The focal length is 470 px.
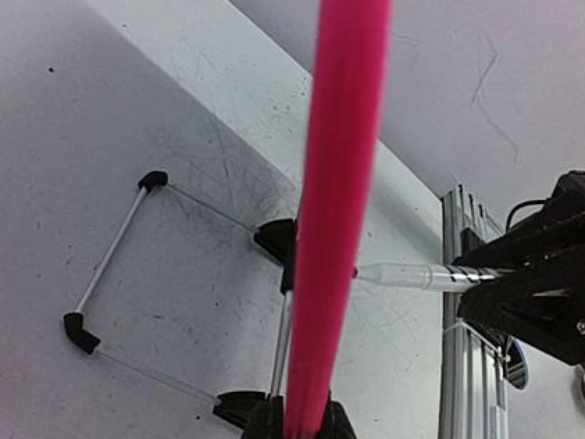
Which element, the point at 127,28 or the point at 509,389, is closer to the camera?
the point at 127,28

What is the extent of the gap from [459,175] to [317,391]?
0.72 m

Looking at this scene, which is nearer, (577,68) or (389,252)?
(389,252)

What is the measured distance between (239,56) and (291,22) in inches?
6.02

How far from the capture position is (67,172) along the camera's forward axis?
301mm

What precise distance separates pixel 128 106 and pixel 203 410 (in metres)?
0.25

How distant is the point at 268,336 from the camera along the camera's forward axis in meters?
0.34

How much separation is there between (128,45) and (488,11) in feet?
1.59

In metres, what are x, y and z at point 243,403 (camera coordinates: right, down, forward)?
(-0.031, 0.117, 0.285)

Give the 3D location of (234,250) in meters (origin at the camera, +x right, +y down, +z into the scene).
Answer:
(-0.046, 0.025, 0.372)

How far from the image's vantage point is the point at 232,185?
0.42 meters

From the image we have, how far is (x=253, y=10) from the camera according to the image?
66.6 centimetres

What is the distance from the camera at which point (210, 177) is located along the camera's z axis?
40.1 cm

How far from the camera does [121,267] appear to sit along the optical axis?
0.29 m

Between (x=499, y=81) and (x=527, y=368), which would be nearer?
(x=527, y=368)

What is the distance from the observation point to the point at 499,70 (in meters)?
0.62

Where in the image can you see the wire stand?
(111, 249)

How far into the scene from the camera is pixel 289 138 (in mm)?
524
